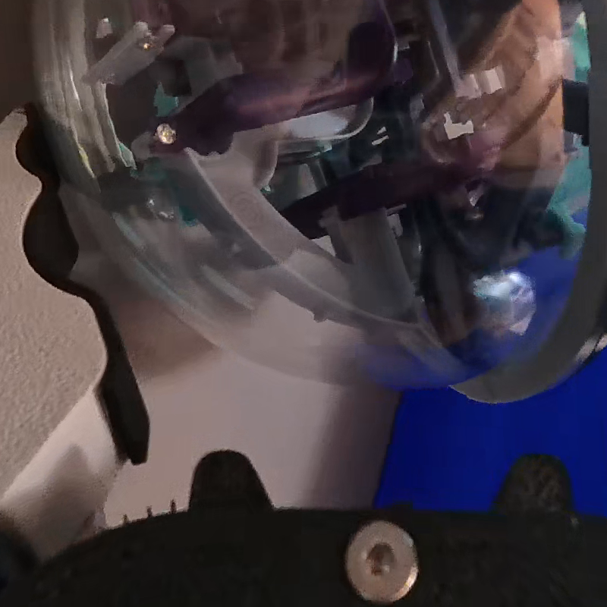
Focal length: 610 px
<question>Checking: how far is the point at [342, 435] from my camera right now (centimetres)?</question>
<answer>26.2cm</answer>
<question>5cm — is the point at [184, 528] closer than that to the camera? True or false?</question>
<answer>false</answer>
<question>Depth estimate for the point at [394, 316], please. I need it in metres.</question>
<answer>0.106m</answer>
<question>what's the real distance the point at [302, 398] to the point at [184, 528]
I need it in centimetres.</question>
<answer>18.4cm</answer>
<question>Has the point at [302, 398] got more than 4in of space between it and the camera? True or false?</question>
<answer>true</answer>
